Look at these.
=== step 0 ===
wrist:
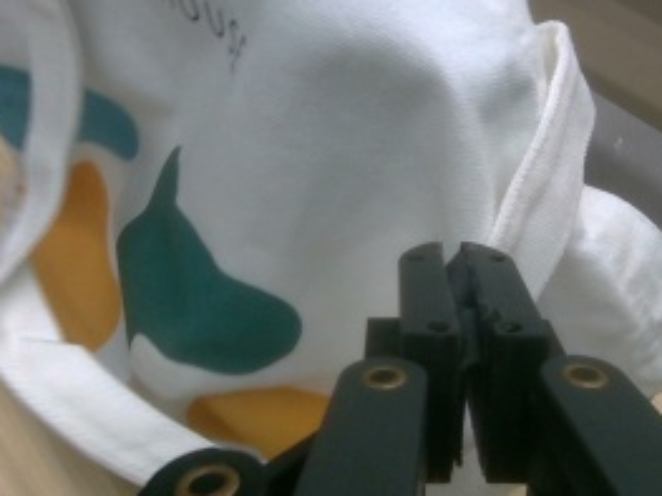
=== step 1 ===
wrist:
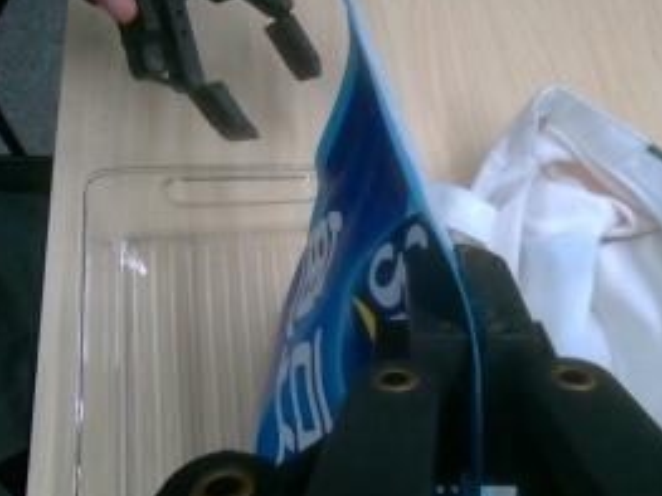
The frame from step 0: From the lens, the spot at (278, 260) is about 169 millimeters away.
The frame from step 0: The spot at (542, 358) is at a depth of 72 millimeters.
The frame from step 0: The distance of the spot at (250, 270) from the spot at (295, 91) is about 58 millimeters.
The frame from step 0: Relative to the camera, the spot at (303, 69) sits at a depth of 145 millimeters.
